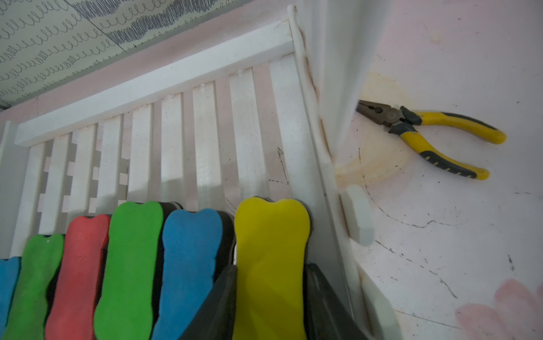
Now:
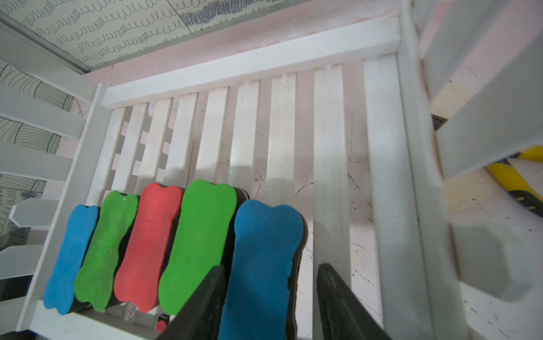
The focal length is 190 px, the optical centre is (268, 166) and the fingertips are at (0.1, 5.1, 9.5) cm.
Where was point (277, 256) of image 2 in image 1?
[202, 258]
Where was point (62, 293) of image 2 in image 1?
out of view
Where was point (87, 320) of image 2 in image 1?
out of view
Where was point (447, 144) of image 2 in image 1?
[327, 127]
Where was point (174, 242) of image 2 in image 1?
[105, 272]
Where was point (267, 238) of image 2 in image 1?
[193, 243]
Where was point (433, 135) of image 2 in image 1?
[320, 121]
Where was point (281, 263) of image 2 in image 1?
[205, 264]
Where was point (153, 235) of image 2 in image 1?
[83, 271]
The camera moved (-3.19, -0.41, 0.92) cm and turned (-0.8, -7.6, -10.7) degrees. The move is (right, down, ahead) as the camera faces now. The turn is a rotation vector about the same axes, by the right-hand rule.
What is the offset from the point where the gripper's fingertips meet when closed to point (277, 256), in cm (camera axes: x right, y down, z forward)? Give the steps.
Same point in image 1: (202, 258)
Lens distortion: small
With the camera's turn undone = (202, 258) rotated by (0.8, 7.6, 10.7) degrees = (215, 240)
Shift in x = 215 - 277 = -62 px
Pixels from centre = 215 - 268 = -53 px
Depth = (focal length · move right - pixels from centre · move ahead) / shift = (190 · (-3.19) - (-53) · 0.92) / (-62) = (-606.1 - (-48.76)) / (-62) = -557.34 / (-62) = 9.0 cm
Right of the camera ≈ 0.4 cm
Down from the camera ≈ 4.0 cm
Offset = (right, down, depth) - fingertips = (0.4, 4.0, 9.0) - (0.1, 5.1, 9.5) = (0.3, -1.1, -0.5) cm
Between the fingers? maybe
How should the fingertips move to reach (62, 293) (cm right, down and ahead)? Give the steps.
Same point in image 1: out of view, so can't triangulate
Estimated depth ≈ 13.7 cm
Right of the camera ≈ -14.9 cm
Down from the camera ≈ 8.6 cm
Offset = (right, down, depth) - fingertips = (-14.9, 8.6, 13.7) - (0.1, 5.1, 9.5) = (-15.0, 3.5, 4.2) cm
Between the fingers? no
